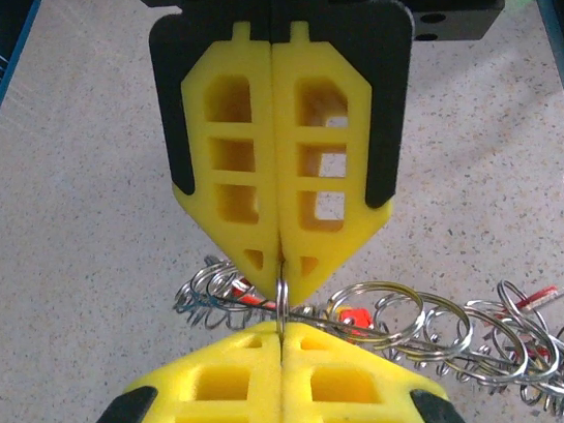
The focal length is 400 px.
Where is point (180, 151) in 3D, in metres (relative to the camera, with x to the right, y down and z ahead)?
(-0.023, -0.013, 0.089)

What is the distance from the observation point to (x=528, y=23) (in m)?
0.346

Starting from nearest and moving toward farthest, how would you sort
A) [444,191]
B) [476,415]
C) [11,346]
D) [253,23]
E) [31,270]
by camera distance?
[253,23] < [476,415] < [444,191] < [11,346] < [31,270]

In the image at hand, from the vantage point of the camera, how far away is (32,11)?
2.263 ft

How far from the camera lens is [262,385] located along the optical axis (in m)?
0.065

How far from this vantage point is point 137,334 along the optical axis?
36.9 cm

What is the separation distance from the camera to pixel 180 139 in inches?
3.47

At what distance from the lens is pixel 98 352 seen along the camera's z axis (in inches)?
14.81

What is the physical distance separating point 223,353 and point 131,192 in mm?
394

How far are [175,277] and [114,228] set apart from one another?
0.102m

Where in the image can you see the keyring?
(284, 306)

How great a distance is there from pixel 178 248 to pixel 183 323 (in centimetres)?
7.1

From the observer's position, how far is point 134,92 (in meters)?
0.498

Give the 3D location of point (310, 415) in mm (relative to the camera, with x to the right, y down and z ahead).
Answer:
(4, 29, 58)

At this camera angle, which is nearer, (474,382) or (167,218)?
(474,382)

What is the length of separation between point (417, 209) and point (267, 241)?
253 millimetres

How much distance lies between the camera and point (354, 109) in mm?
77

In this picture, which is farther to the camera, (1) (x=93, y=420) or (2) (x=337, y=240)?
(1) (x=93, y=420)
